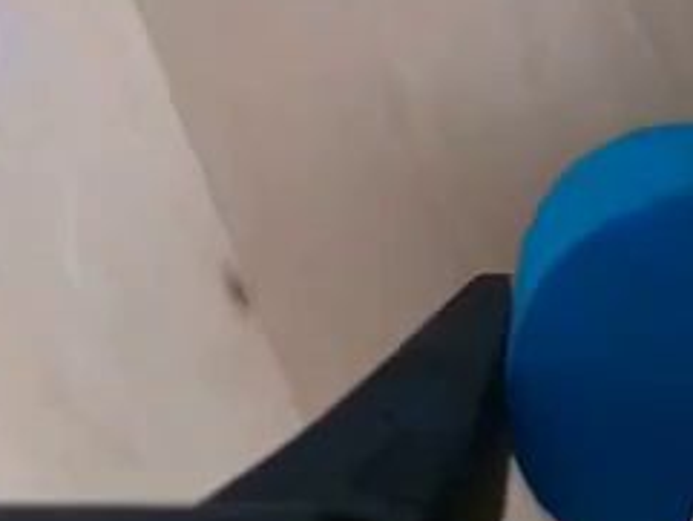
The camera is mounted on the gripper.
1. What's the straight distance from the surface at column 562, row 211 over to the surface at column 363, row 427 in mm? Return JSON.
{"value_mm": 29}
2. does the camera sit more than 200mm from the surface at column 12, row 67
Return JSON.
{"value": false}
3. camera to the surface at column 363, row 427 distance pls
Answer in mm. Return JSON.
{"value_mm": 72}
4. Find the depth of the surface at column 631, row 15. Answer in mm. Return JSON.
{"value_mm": 90}
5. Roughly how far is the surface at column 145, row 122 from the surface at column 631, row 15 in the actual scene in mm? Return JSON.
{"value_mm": 57}
